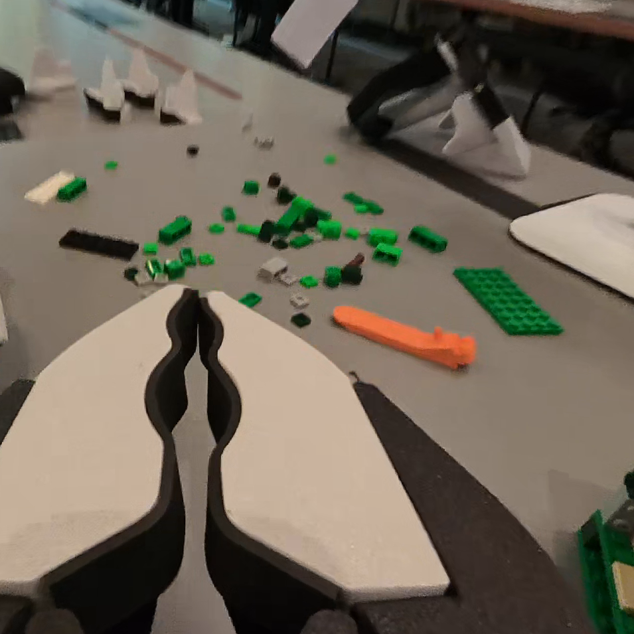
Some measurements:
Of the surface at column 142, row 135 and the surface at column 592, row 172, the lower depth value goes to the surface at column 142, row 135.
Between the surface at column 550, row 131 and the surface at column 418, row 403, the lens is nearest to the surface at column 418, row 403.
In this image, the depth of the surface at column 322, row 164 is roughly 50 centimetres.
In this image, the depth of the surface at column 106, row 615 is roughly 6 centimetres.
